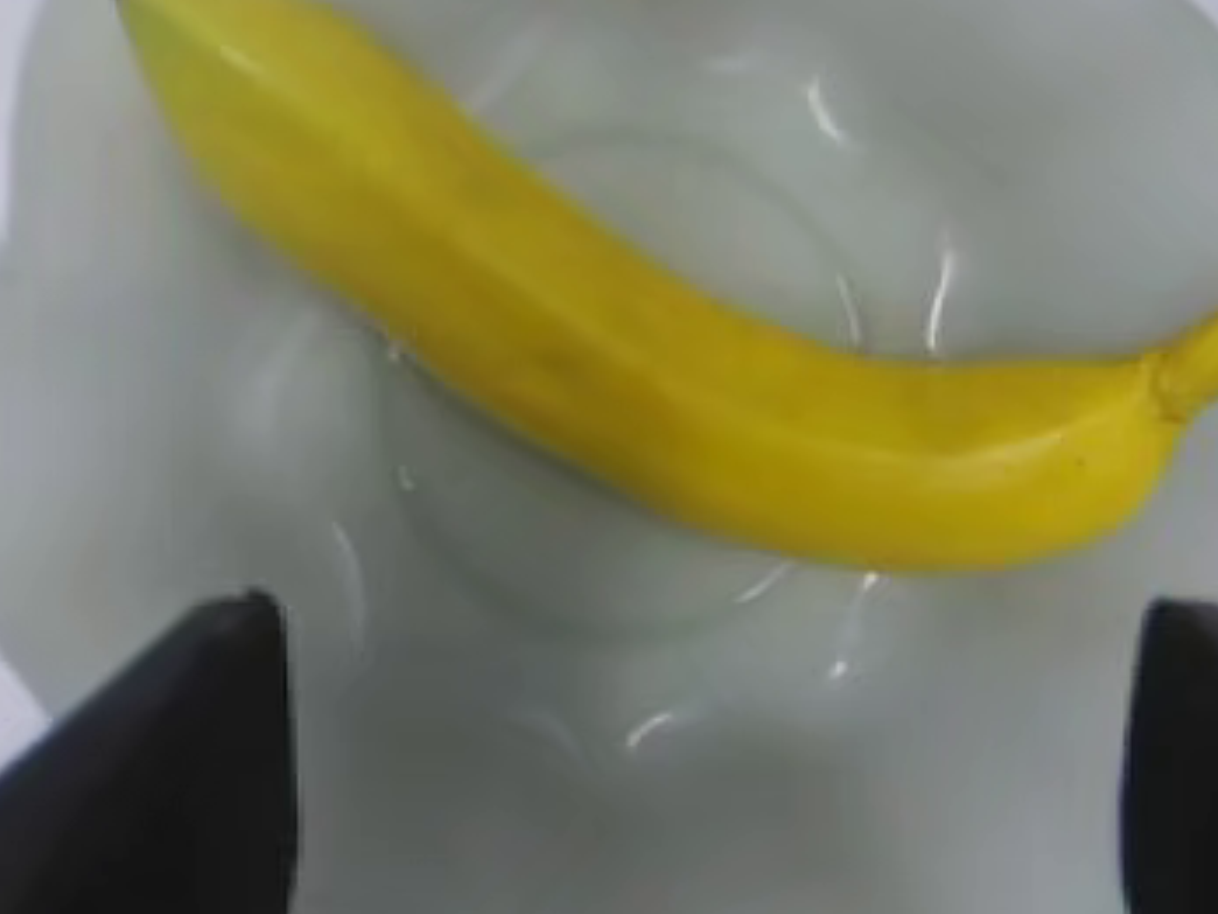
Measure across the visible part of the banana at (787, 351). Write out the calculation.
True size ≈ 16.4 cm
Edges: (197, 167), (1163, 469)
Apparent size = sqrt((1163 - 197)^2 + (469 - 167)^2) = 1012 px
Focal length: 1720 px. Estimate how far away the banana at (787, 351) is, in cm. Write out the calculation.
Depth = focal length * true size / apparent size = 1720 * 16.4 / 1012 = 27.9 cm
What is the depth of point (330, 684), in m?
0.302
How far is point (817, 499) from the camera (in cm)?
28.8
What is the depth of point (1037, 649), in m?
0.304
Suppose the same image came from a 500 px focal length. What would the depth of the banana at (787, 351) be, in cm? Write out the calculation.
Depth = focal length * true size / apparent size = 500 * 16.4 / 1012 = 8.1 cm
